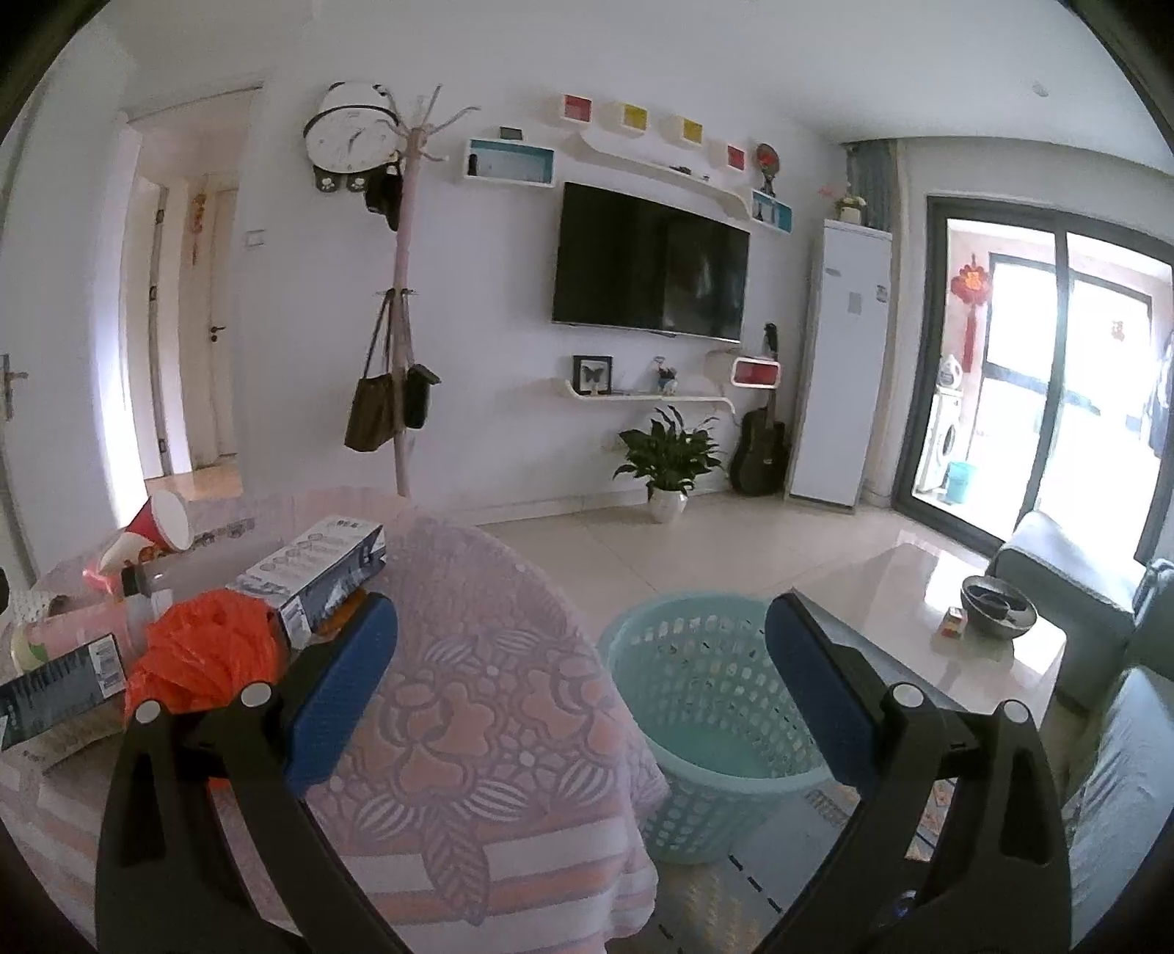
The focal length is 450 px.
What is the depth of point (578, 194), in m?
1.63
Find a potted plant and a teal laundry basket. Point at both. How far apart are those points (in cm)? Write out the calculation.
Potted plant: pixel (670, 455), depth ≈ 205.0 cm
Teal laundry basket: pixel (695, 674), depth ≈ 49.6 cm
Difference across the image ≈ 42.1 cm
Depth difference = 205.0 − 49.6 = 155.4 cm
Distance = √(difference across the image² + depth difference²) = √(42.1² + 155.4²) = 161.0 cm
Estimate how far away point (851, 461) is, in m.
2.37
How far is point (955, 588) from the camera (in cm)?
93.7
